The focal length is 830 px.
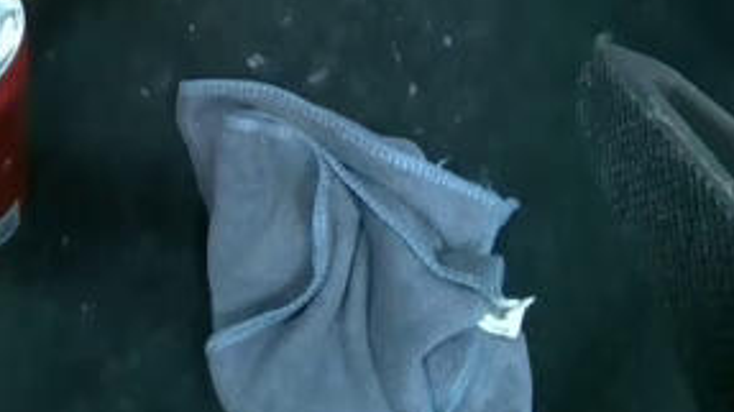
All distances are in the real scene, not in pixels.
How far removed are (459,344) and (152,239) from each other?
0.127 meters

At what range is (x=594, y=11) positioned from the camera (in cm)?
45.6

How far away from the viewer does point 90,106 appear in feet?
1.122

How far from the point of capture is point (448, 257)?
1.124ft

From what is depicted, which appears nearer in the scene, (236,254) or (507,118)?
(236,254)

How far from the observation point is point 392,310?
1.063 ft

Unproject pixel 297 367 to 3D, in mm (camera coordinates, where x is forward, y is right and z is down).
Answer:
(315, -27, 59)

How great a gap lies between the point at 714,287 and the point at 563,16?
0.368 m

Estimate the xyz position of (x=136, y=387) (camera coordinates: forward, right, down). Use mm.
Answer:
(320, -90, 71)

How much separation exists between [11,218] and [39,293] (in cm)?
3.4

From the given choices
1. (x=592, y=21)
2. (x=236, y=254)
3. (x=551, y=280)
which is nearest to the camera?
(x=236, y=254)

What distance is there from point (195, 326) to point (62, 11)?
15.1cm

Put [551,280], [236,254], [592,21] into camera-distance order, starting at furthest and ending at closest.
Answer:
[592,21], [551,280], [236,254]

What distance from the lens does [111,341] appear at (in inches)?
12.63

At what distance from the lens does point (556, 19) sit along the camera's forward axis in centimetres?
44.6

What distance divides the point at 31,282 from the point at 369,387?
0.136 meters

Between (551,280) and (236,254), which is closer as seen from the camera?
(236,254)

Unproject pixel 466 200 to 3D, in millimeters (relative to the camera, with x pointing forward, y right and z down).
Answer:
(355, 39, -3)

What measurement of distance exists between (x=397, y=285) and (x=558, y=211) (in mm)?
118

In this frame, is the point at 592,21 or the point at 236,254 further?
the point at 592,21

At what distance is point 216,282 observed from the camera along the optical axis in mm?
325

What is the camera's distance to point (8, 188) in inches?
10.42

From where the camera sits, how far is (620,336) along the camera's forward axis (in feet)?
1.329
